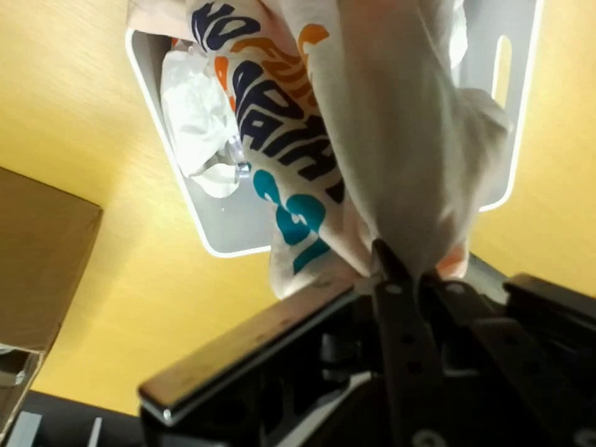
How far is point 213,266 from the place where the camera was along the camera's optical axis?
0.792 meters

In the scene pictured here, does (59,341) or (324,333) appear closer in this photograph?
(324,333)

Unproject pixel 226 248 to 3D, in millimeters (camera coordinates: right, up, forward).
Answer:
(-87, -30, 568)

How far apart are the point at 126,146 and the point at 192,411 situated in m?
0.615

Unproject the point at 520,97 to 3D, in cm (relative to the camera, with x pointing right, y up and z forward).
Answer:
(24.1, 13.7, 48.2)

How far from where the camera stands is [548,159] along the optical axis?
0.711 m

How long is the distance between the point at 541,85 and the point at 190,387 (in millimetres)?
694

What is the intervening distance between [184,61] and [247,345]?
1.289ft

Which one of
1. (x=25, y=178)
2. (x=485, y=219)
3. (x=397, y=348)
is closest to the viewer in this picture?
(x=397, y=348)

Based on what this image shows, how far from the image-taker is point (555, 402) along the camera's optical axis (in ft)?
0.245

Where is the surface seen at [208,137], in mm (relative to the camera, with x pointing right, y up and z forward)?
(-90, 86, 464)

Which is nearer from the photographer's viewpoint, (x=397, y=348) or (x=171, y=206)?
(x=397, y=348)

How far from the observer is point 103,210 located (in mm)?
705

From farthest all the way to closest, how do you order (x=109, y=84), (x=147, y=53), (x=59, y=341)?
(x=59, y=341) > (x=109, y=84) > (x=147, y=53)

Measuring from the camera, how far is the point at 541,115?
660 mm

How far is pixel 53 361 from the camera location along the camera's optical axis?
3.006 ft

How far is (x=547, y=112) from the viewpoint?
2.157 feet

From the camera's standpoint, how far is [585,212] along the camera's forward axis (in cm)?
78.5

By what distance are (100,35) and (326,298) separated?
21.74 inches

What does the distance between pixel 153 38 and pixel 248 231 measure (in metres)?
0.252

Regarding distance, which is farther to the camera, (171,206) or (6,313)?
(171,206)

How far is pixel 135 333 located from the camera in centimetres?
88.5

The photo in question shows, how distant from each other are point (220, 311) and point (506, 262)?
553 mm
